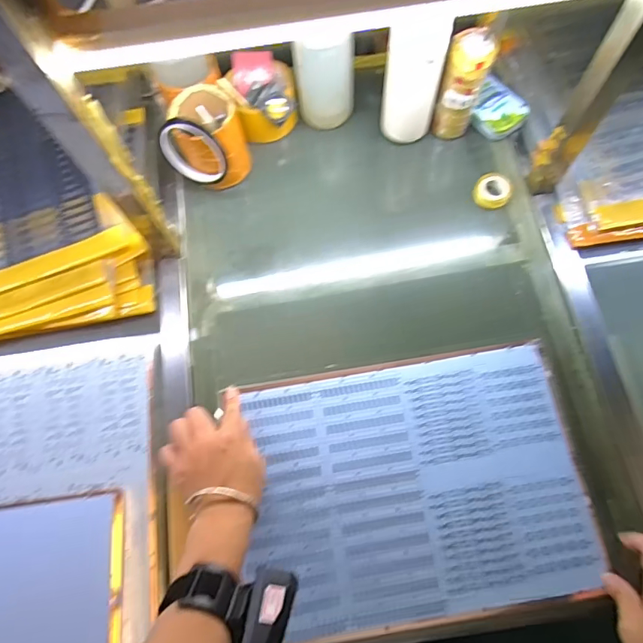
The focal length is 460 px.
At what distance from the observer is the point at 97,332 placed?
22.57 inches

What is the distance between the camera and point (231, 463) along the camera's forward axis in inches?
17.48

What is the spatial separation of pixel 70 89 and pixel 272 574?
1.382 feet

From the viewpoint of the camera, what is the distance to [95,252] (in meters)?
0.589

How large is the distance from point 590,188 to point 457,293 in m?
0.221

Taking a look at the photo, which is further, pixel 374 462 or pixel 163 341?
pixel 163 341

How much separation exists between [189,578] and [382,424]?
248mm

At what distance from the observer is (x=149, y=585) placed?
47.0 cm

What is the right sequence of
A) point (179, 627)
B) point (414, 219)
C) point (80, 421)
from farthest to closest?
point (414, 219) → point (80, 421) → point (179, 627)

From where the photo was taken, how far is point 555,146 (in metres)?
0.523

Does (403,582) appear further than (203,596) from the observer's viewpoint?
Yes

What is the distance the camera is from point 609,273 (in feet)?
2.228

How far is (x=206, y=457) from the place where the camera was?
44.9 centimetres

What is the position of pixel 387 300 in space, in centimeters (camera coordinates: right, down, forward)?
(8.4, -2.7, 57.2)

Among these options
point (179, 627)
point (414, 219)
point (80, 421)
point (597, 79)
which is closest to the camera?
point (179, 627)

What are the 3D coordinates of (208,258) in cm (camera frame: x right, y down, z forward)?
(-14.8, -8.3, 60.6)

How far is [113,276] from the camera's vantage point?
56.9 cm

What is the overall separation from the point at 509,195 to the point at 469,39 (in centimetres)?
18.9

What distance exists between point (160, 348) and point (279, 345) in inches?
5.62

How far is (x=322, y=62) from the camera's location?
56.2 centimetres

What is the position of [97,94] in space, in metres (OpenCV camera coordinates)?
(-0.317, -0.322, 0.656)

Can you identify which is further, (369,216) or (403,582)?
(369,216)

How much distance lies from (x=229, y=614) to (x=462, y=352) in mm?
357
